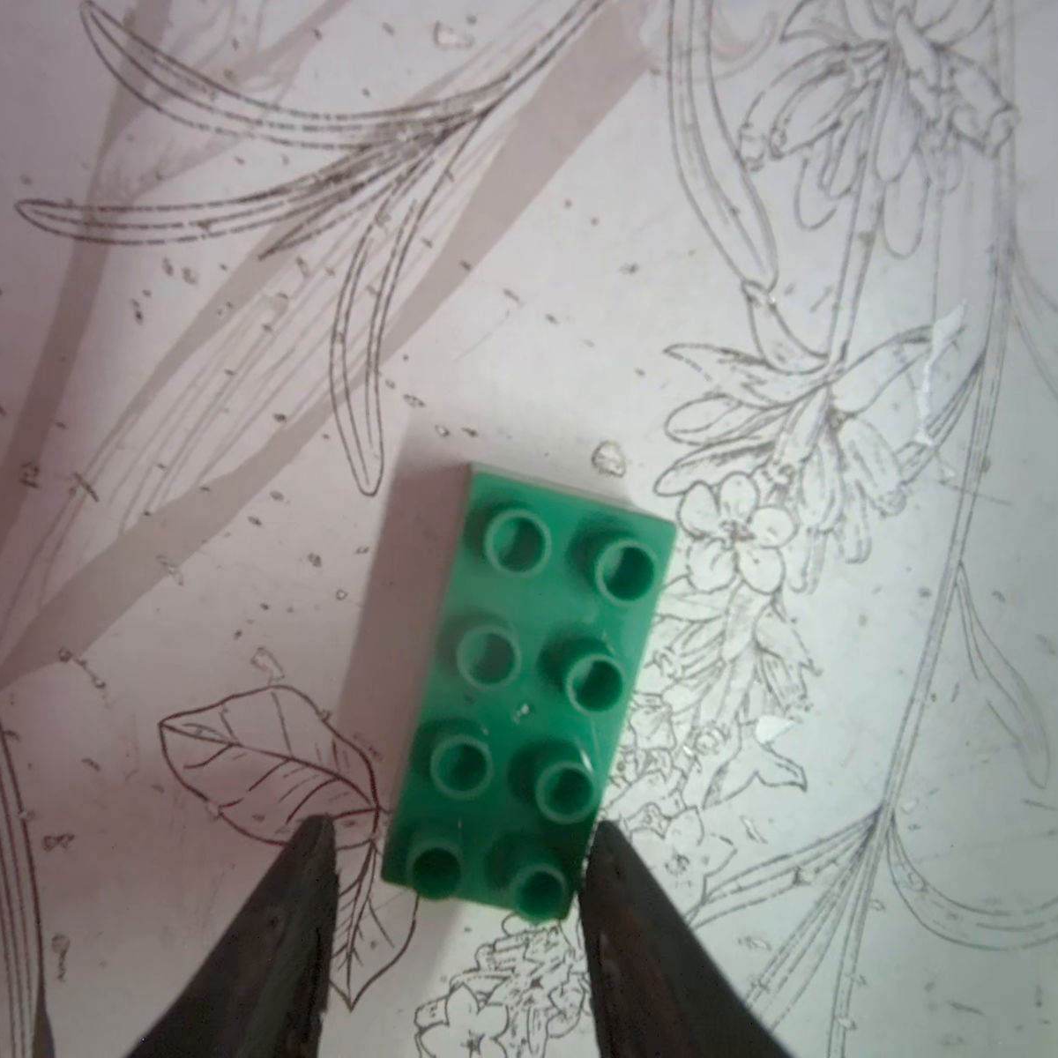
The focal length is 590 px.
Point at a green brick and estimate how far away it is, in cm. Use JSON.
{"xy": [559, 567], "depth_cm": 8.9}
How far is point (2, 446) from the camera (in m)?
0.103
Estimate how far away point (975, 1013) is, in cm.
12.3
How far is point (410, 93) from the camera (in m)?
0.097
